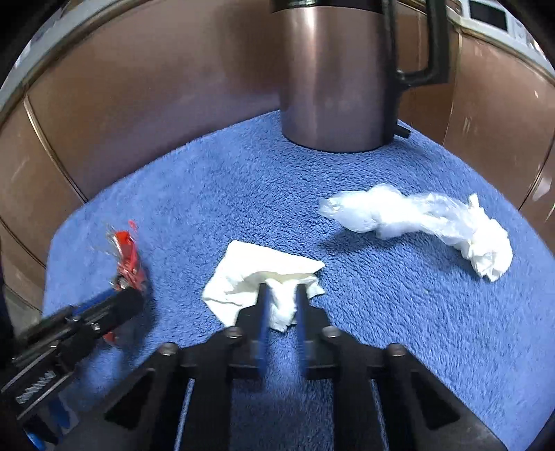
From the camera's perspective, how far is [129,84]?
0.192 m

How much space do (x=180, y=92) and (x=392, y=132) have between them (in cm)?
30.5

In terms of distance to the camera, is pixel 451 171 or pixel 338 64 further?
pixel 451 171

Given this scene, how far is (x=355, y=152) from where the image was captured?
0.215 m

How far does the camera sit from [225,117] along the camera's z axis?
31.3cm

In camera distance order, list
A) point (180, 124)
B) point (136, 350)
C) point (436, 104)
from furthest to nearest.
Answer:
point (436, 104) > point (180, 124) > point (136, 350)

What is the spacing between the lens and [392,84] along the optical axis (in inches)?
6.11

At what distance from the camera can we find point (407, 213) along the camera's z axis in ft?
0.397

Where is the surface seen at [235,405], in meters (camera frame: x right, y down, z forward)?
(-0.026, 0.094, 0.089)

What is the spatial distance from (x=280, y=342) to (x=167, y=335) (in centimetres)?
7.6

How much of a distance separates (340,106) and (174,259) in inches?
8.15

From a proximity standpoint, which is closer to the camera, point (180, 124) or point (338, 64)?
point (338, 64)

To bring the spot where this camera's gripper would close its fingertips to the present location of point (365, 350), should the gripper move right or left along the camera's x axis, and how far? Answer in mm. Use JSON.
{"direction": "right", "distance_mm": 32}

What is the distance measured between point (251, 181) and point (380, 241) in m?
0.128

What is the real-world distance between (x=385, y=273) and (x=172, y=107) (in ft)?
1.153

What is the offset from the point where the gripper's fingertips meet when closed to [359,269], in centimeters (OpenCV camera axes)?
(4.9, -1.5, 0.1)

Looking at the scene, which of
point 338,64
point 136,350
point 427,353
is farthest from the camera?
point 338,64

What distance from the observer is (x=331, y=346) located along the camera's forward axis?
73mm

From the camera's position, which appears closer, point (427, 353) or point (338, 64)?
point (427, 353)

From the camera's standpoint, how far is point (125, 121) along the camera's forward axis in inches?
9.05

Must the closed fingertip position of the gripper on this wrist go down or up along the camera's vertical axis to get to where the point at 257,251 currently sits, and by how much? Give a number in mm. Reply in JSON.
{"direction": "up", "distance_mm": 26}

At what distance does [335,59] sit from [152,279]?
248 millimetres

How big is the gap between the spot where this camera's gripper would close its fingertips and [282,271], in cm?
1.5

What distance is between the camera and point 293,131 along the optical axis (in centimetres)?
22.7

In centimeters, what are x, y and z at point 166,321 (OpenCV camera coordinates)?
(-8.0, 5.9, 12.4)

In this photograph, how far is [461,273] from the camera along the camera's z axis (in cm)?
11.3

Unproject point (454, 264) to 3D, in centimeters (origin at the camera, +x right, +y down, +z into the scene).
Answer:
(12.6, 2.1, 11.8)
